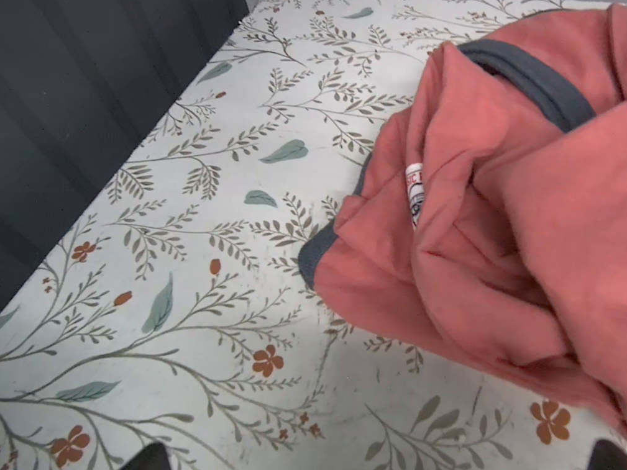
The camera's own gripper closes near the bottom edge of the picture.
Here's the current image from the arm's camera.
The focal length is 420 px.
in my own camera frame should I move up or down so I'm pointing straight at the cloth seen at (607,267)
Up.

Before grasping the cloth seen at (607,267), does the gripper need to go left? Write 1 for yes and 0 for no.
0

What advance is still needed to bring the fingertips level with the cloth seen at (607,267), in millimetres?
50 mm.

